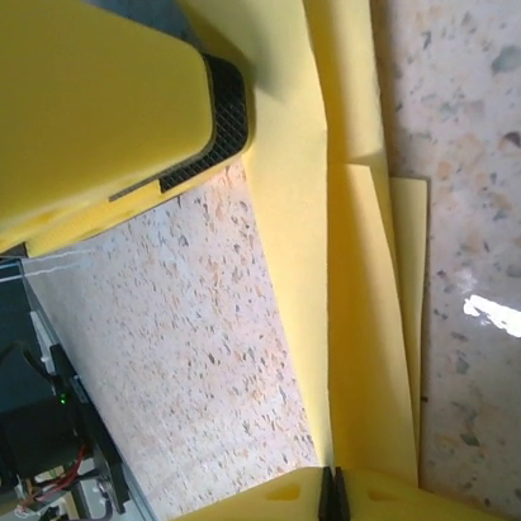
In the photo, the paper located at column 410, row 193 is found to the right of the gripper.
